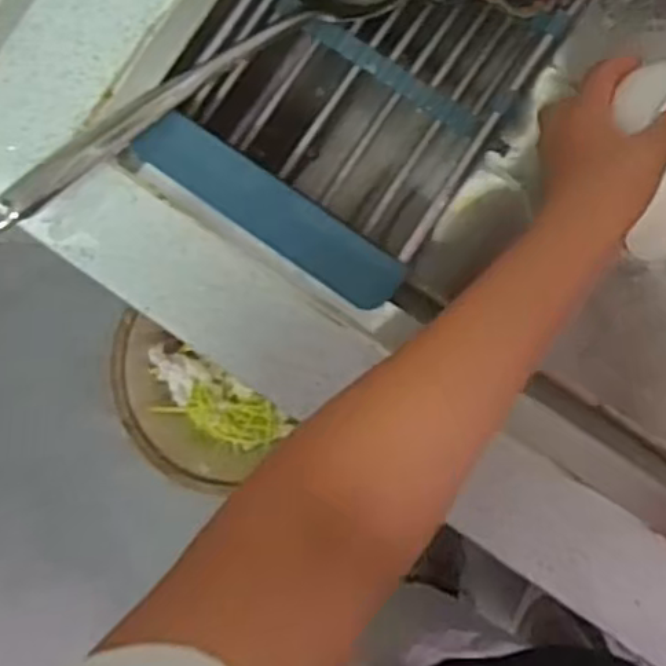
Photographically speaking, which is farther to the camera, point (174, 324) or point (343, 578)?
point (174, 324)

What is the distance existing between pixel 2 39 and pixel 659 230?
441mm

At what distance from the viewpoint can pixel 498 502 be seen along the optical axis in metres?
0.537

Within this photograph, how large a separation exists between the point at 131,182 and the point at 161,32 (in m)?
0.099

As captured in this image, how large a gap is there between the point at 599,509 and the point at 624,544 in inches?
0.90

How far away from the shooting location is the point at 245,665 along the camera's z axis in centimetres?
31.8

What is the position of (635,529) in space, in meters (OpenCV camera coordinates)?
(0.180, 0.113, 0.521)

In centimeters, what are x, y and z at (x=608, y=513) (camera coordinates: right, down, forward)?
(16.6, 10.5, 52.5)

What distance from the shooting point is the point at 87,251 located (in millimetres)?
547

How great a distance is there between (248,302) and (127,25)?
0.194 metres

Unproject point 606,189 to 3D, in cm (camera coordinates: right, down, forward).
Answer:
(14.0, -7.4, 41.8)

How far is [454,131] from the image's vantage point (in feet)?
1.918

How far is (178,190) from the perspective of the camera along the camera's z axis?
53.3cm

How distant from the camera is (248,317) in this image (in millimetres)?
538

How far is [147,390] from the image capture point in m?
1.106

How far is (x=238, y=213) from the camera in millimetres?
536

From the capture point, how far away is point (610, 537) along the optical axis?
0.524m

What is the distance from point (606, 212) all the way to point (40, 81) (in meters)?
0.363

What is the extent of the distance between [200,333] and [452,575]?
509 millimetres
